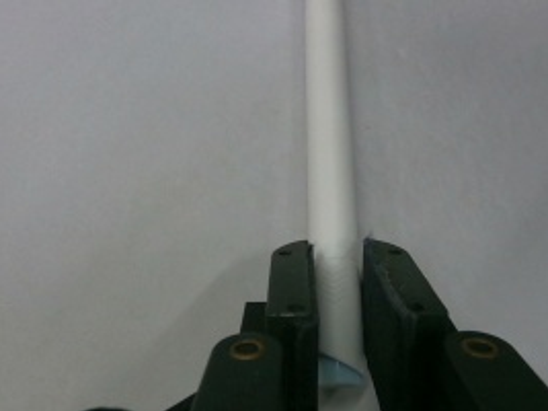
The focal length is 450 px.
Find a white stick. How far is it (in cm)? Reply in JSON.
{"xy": [333, 239], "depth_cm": 9.4}
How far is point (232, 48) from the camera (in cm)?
15.3
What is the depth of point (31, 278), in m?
0.116
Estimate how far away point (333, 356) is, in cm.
8.3
